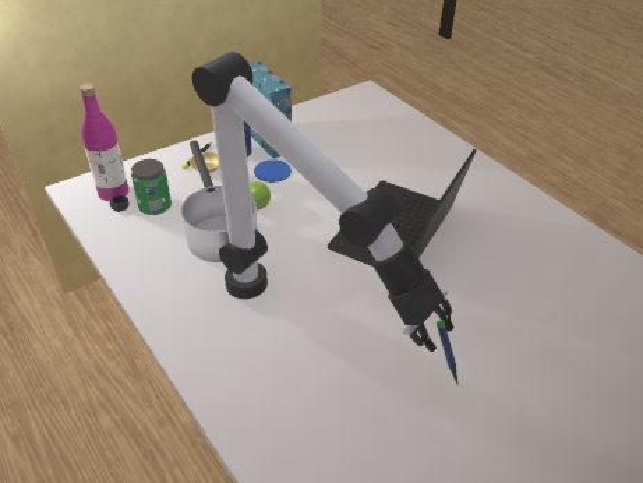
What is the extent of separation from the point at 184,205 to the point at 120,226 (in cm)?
18.9

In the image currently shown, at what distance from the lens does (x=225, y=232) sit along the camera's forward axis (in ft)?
4.560

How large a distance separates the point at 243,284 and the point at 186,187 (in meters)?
0.425

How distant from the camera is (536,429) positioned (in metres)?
1.135

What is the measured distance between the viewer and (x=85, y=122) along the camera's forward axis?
1.476m

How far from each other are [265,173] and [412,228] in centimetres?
44.0

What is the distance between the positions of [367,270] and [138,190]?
0.580 meters

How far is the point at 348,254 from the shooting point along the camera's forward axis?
1460mm

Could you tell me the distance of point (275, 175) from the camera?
1696 mm

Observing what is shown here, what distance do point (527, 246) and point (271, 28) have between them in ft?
3.915

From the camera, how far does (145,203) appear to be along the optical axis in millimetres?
1539

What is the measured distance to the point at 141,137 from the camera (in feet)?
6.857

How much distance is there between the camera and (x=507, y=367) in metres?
1.236

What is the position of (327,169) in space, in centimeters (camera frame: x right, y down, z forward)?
(0.9, -11.8, 101.9)

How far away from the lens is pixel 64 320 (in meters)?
2.187

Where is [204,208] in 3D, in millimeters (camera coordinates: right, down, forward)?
(-283, -81, 1532)

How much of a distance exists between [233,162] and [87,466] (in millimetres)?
1117

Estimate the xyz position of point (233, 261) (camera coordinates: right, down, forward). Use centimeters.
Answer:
(-18.0, 4.1, 130.3)
